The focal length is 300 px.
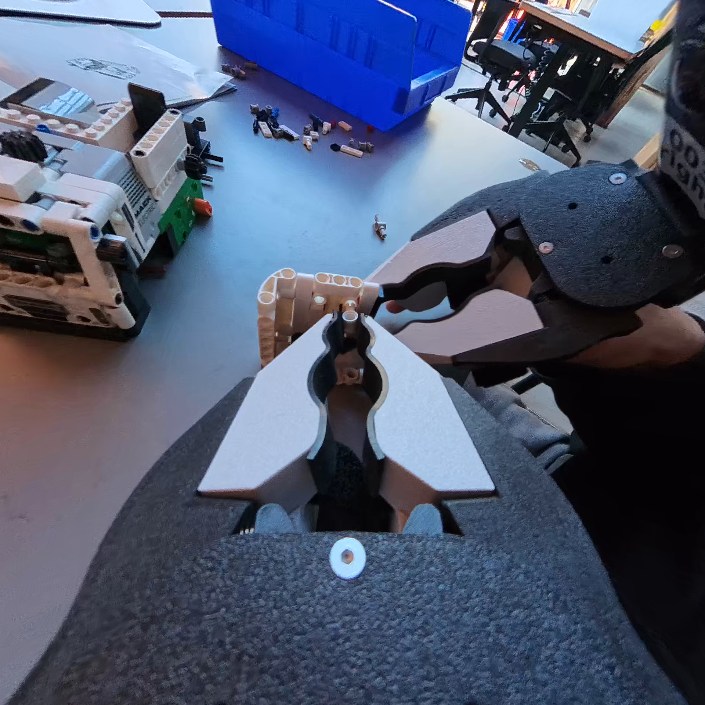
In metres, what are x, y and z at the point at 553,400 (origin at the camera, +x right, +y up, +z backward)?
(0.804, -0.193, -1.185)

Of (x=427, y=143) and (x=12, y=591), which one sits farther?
(x=427, y=143)

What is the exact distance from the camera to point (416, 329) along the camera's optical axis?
0.146 m

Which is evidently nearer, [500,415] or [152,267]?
[152,267]

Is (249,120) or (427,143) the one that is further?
(427,143)

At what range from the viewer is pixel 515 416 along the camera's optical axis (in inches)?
13.89

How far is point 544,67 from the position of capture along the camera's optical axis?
2.648 meters

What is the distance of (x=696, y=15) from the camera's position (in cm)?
6.8

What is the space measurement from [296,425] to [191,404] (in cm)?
9.8

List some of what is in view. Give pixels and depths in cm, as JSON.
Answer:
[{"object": "grey table", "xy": [290, 213], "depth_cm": 24.9}, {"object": "blue bin", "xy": [343, 57], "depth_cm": 33.7}, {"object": "small white connector", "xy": [350, 315], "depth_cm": 14.1}]

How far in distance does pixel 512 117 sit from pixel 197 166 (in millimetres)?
3647

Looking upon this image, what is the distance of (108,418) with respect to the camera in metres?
0.138

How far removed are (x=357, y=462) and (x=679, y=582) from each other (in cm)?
18.2

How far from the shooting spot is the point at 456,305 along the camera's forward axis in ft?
0.606

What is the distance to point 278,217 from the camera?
0.242m

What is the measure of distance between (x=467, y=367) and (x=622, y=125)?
228.03 inches

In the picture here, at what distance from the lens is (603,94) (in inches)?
88.34

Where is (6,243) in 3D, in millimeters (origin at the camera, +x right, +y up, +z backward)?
(-151, 48, -129)
